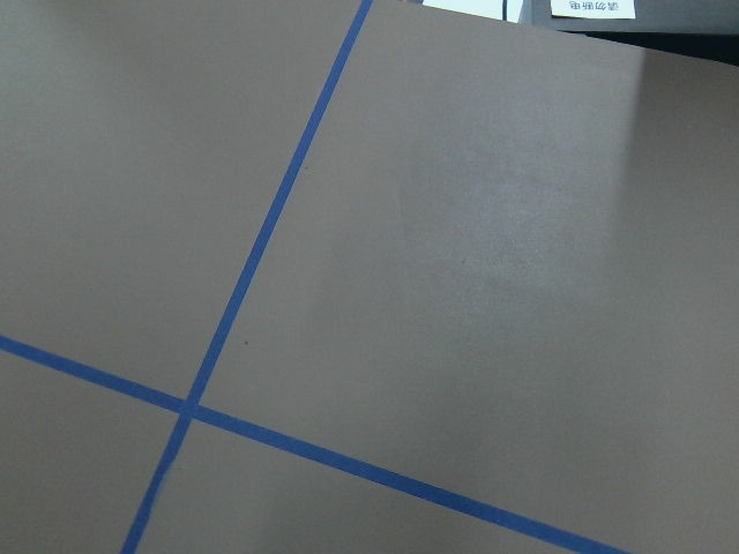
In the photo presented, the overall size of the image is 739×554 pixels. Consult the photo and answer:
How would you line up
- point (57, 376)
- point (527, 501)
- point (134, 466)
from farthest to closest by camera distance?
1. point (57, 376)
2. point (134, 466)
3. point (527, 501)

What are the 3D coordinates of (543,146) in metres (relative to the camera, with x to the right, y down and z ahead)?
(0.140, -0.105, 0.434)

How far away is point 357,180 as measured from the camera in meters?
0.43

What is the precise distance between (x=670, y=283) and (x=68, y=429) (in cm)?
44.6

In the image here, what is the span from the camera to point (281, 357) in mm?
388

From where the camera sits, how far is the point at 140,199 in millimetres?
441

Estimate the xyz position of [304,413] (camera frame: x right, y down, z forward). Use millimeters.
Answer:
(-47, 97, 374)

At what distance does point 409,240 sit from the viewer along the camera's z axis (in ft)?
1.36

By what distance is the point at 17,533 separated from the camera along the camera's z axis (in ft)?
1.18

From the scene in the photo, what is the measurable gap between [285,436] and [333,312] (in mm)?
94

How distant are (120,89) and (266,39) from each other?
139 mm

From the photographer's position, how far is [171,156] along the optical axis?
453 millimetres

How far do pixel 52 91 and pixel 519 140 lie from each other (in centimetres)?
41.8

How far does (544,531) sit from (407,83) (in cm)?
36.1

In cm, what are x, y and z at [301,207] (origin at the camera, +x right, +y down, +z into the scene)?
(-5.6, -5.5, 42.9)

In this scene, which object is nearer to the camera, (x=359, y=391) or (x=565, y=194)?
(x=359, y=391)

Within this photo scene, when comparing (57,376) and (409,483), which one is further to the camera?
(57,376)

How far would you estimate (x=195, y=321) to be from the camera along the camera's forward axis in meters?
0.40

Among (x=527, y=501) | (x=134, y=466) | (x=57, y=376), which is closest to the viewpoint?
(x=527, y=501)

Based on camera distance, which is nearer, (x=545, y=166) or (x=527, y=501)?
(x=527, y=501)

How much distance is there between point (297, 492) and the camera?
356mm

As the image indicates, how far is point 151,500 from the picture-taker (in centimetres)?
36.0

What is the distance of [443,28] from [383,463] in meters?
0.38
